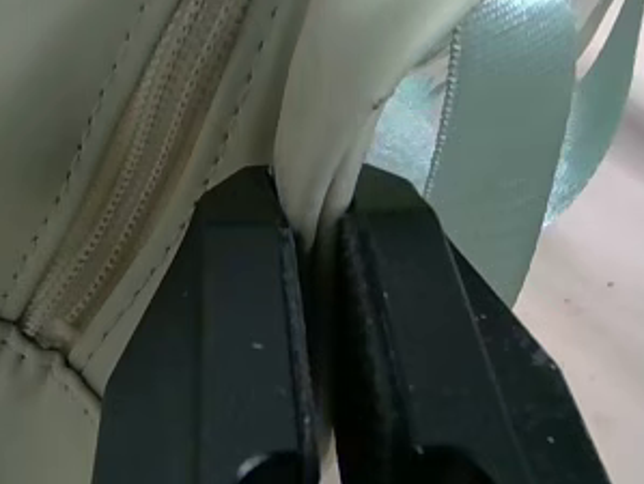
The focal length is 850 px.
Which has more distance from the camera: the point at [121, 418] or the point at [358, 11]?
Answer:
I'd go with the point at [358, 11].
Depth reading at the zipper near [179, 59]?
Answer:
About 3.9 inches from the camera.
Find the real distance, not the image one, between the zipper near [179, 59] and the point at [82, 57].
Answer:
Straight line: 0.5 inches.
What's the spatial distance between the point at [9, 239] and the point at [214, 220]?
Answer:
Best guess: 1.6 inches.
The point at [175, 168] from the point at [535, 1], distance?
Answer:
Close to 2.0 inches.
